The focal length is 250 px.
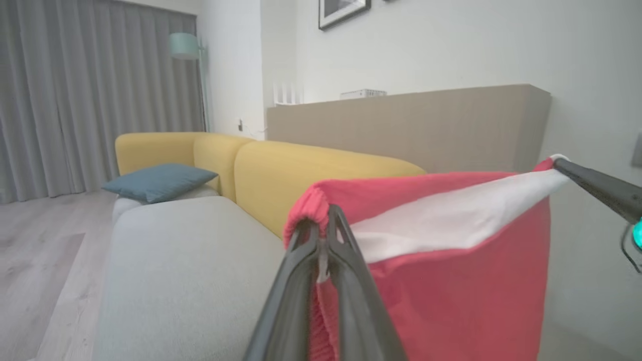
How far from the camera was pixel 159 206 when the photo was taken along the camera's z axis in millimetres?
1234

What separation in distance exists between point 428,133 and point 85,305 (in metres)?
1.557

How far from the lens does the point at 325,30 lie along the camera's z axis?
4.933 ft

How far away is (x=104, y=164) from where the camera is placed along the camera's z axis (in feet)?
9.036

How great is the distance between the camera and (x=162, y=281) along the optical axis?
2.114ft

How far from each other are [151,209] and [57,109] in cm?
247.0

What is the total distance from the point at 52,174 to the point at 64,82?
3.187 ft

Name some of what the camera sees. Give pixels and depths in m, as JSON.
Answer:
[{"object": "yellow backrest", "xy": [311, 171], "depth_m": 0.845}]

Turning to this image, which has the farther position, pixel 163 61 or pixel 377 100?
pixel 163 61

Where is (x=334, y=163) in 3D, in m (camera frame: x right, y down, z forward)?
(0.044, -0.090, 0.786)

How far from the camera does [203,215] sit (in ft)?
3.686

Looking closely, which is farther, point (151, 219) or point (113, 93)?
point (113, 93)

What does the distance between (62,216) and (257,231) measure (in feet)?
7.097

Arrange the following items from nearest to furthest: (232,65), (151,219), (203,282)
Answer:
(203,282), (151,219), (232,65)

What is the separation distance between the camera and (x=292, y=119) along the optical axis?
146.1 cm

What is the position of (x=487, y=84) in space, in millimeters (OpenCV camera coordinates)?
(589, -380, 851)

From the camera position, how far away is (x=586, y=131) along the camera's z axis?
661mm

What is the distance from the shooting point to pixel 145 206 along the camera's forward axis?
48.91 inches
